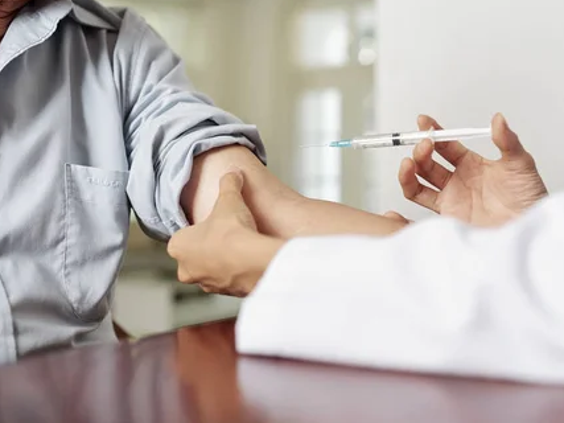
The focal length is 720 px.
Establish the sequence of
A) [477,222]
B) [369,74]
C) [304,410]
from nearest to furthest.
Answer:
[304,410] → [477,222] → [369,74]

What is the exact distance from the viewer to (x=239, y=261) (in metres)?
0.68

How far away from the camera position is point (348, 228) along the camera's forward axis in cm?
84

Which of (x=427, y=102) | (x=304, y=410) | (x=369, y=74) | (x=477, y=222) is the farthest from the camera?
(x=369, y=74)

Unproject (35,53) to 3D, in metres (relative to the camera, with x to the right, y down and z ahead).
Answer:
(-0.35, -0.22, 1.03)

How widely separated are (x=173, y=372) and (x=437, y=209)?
0.66 m

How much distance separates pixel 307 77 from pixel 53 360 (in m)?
4.04

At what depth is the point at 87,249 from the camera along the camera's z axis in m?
1.01

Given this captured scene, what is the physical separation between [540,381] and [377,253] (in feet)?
0.43

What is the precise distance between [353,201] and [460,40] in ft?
9.35

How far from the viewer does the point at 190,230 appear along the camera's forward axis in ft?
2.47

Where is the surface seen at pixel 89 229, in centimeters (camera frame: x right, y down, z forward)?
(-27, 2, 101)

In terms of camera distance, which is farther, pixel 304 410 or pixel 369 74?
pixel 369 74

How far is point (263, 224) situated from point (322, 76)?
11.8 ft

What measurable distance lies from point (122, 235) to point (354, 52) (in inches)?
138

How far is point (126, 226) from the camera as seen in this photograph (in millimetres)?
1054

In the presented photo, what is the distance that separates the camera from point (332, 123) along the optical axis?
443cm

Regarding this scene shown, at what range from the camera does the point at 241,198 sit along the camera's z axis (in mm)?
818

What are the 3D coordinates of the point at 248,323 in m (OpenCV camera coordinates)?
(-0.02, 0.08, 0.53)

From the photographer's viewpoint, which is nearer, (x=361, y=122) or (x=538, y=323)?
(x=538, y=323)

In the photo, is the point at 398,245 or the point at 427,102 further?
the point at 427,102

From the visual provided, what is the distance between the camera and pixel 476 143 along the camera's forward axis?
1339 mm

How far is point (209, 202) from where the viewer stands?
96 cm
